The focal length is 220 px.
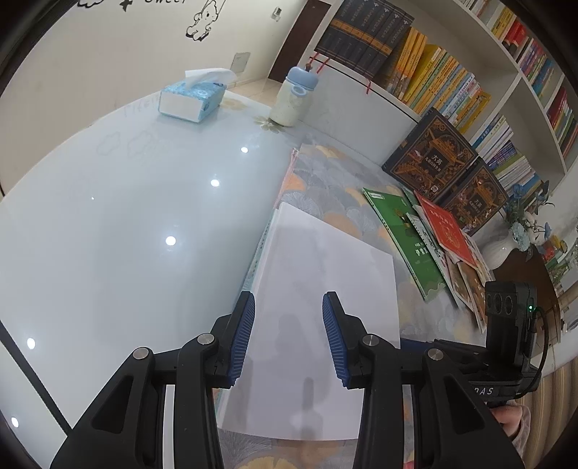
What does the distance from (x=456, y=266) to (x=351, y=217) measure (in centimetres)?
28.6

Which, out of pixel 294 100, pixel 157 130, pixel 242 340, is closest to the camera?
pixel 242 340

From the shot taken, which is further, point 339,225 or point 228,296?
point 339,225

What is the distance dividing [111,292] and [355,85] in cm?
58.9

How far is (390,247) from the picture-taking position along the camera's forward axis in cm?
31.7

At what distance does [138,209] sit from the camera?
0.630ft

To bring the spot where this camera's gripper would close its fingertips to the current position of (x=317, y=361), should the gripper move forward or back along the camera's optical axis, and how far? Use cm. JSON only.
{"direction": "forward", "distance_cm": 2.7}

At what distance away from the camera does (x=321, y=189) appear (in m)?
0.323

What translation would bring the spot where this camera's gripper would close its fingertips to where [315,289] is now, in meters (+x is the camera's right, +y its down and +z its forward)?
(0.026, 0.010, 0.067)

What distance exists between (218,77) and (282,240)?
355 millimetres

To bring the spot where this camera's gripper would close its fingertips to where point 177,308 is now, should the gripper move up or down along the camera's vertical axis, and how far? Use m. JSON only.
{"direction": "down", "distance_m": 0.020}

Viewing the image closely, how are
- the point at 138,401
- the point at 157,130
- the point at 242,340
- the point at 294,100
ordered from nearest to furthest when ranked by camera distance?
the point at 138,401 → the point at 242,340 → the point at 157,130 → the point at 294,100

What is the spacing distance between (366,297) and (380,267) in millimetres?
55

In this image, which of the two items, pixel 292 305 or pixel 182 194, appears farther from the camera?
pixel 182 194

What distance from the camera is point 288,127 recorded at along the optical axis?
1.504 ft

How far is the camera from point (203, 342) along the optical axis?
0.073m

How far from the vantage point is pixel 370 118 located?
18.57 inches

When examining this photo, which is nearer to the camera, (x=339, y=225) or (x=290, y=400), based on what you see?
(x=290, y=400)

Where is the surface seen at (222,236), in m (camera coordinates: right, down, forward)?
(-0.065, -0.003, 0.217)

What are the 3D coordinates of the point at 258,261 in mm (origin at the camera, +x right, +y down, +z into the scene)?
(-26, 19, 198)

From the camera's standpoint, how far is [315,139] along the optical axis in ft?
1.547

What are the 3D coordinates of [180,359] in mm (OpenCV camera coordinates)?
(-37, 42, 62)

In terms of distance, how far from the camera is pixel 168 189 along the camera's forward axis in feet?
0.731

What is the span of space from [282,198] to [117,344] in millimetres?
241

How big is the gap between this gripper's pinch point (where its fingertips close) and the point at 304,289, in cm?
6.6

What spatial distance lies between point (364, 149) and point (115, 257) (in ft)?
1.929

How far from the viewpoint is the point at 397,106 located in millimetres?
430
